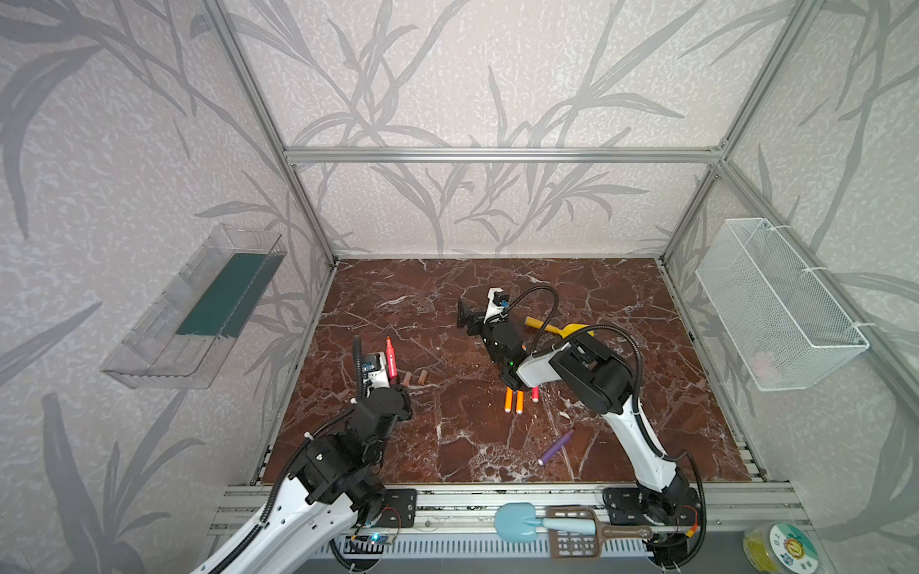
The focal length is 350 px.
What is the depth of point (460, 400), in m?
0.91
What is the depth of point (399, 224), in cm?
117.9
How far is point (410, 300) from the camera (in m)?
1.12
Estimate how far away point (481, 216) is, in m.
1.15
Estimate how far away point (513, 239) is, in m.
1.23
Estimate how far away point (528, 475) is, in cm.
79.7
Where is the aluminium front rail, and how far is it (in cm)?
(433, 506), 76.2 cm
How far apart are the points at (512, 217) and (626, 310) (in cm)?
46.5
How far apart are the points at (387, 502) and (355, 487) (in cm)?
13.5
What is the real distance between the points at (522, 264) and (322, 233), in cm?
68.3
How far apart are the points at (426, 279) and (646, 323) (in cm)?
70.9
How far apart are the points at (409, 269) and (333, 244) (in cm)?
28.5
